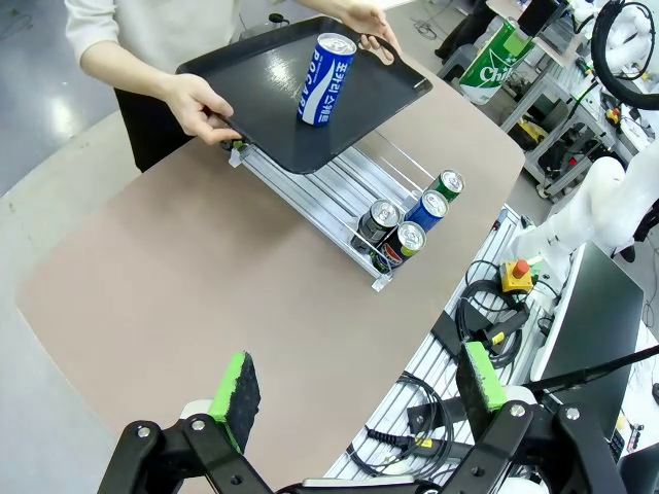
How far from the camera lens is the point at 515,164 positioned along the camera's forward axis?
0.959 m

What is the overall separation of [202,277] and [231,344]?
0.399ft

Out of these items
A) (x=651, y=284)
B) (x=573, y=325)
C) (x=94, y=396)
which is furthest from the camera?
(x=651, y=284)

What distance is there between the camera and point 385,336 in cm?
64.3

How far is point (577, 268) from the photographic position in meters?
0.979

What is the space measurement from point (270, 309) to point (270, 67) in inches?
17.33

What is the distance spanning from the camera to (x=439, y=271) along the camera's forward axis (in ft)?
2.394

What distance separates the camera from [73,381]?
466 mm

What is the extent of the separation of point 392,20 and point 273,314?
3.124 m

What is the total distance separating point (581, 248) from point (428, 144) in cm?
63.9

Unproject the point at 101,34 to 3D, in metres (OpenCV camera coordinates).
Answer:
(-0.425, -0.405, 0.522)

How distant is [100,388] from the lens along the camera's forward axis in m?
0.476

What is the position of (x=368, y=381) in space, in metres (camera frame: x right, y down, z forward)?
(0.067, 0.220, 0.601)

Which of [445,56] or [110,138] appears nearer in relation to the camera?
[110,138]

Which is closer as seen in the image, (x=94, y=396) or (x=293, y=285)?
(x=94, y=396)

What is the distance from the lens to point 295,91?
62.0cm

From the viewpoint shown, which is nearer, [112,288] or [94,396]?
[94,396]

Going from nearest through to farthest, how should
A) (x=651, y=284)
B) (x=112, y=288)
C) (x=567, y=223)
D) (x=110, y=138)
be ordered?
(x=112, y=288) → (x=567, y=223) → (x=110, y=138) → (x=651, y=284)

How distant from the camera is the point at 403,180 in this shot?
31.51 inches

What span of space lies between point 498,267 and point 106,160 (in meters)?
1.743

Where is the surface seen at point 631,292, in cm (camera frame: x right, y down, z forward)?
(108.9, 15.1, 102.0)

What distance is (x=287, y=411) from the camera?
0.546 meters

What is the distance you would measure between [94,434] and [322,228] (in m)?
1.223
